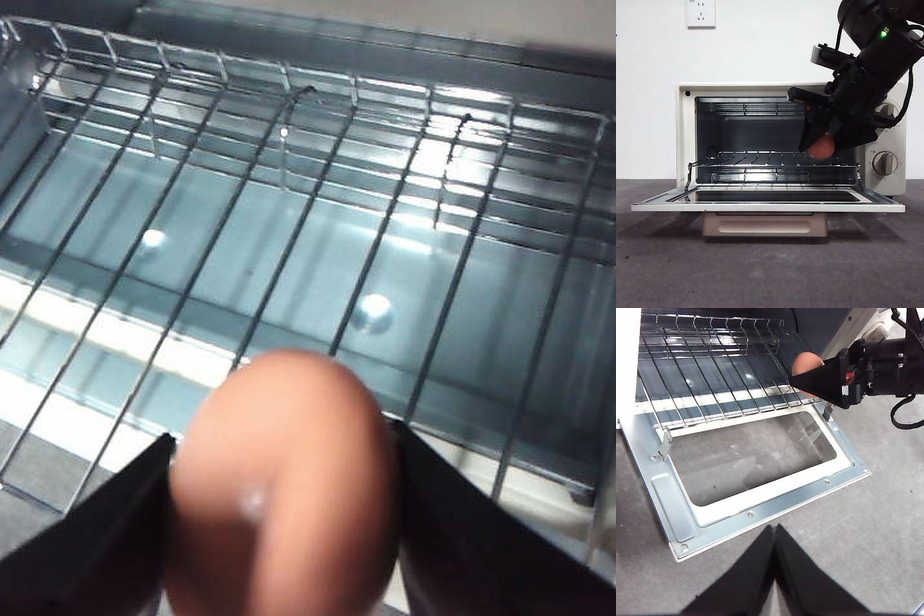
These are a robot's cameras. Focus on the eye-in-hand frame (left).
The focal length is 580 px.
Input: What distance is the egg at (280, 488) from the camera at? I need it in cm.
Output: Approximately 8.7 cm.
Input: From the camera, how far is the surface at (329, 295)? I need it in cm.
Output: It's 22.3 cm away.
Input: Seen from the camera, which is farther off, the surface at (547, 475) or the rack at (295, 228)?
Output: The rack at (295, 228) is further away.
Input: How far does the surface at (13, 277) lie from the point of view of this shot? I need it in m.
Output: 0.222 m or so.
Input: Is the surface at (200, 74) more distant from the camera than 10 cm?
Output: Yes
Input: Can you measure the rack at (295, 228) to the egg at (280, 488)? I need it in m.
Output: About 0.153 m, straight-line.
